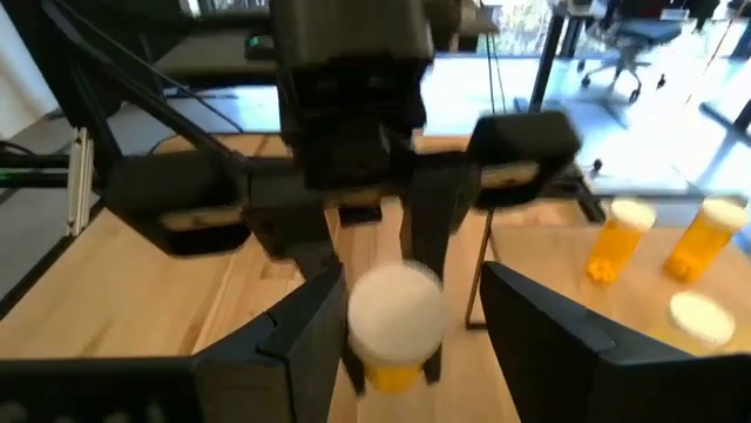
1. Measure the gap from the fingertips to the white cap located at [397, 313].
0.5 inches
